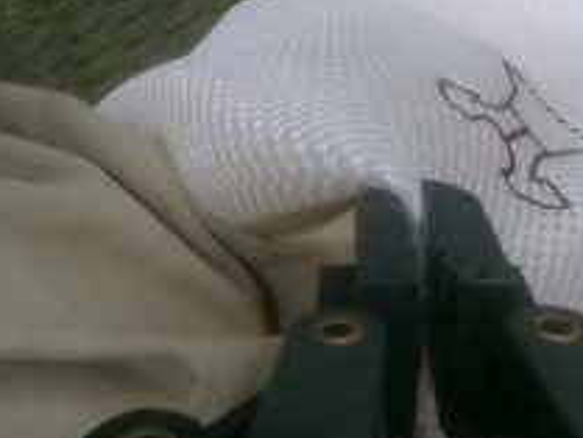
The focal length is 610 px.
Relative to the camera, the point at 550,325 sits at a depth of 0.07 m.
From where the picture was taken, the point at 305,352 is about 0.07 m away.
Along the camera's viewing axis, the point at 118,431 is 0.06 m out.
